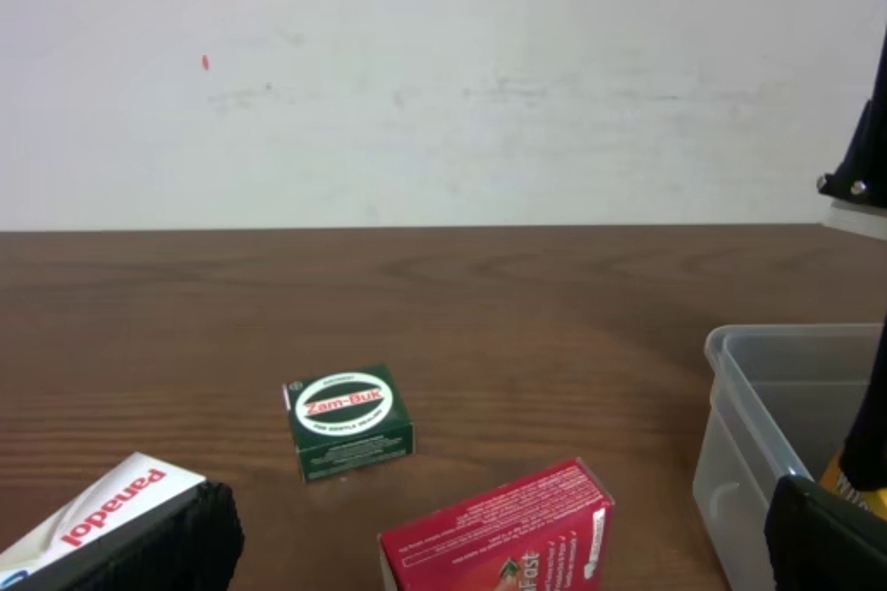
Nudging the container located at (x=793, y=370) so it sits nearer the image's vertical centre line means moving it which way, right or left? Left.
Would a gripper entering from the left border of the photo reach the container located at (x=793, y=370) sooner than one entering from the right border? No.
